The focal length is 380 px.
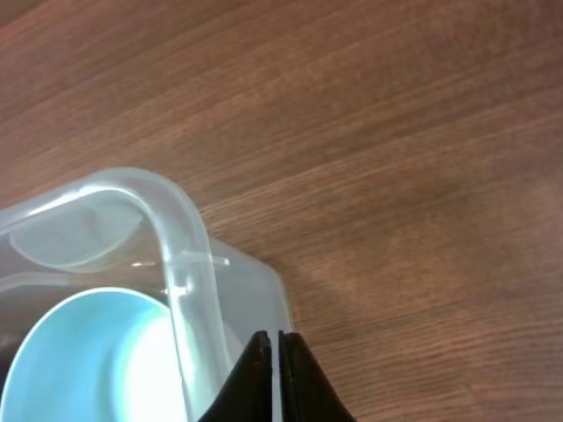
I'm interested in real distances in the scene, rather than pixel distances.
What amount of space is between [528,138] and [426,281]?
9.4cm

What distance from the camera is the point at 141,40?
290 millimetres

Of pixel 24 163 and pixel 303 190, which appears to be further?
pixel 24 163

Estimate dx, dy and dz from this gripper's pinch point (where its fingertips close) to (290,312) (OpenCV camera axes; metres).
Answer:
(0.005, 0.024, 0.126)

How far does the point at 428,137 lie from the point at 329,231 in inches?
3.07

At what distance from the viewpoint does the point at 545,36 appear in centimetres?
20.7

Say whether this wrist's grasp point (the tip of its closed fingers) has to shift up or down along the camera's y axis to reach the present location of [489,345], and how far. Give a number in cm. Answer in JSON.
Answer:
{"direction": "down", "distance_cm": 3.3}

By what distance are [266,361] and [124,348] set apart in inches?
7.01

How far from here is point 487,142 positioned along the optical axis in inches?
8.11

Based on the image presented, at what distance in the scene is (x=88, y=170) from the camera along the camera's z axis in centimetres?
28.2

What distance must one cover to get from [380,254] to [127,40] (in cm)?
24.9

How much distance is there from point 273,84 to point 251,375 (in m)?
0.214

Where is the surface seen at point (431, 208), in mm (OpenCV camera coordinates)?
(82, -2, 209)

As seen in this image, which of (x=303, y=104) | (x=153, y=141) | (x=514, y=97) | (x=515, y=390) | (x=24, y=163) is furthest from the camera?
(x=24, y=163)

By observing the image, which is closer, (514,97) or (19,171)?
(514,97)

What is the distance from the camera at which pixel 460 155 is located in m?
0.209

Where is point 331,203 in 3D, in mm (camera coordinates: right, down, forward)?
(30, -4, 225)

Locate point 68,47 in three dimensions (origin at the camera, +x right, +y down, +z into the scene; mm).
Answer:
(-175, -135, 311)

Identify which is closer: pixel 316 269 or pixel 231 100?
pixel 316 269

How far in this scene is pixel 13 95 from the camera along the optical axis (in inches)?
12.58

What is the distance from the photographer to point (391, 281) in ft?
0.682

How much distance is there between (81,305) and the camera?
0.193 metres

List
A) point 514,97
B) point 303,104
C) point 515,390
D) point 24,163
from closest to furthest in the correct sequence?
point 515,390 < point 514,97 < point 303,104 < point 24,163

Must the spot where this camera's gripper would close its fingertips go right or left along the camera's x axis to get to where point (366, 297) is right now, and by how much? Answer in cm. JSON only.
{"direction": "right", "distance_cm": 4.7}

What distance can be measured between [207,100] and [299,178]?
0.293 feet

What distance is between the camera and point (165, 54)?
0.280 meters

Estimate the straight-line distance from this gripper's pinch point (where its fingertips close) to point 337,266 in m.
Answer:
0.127
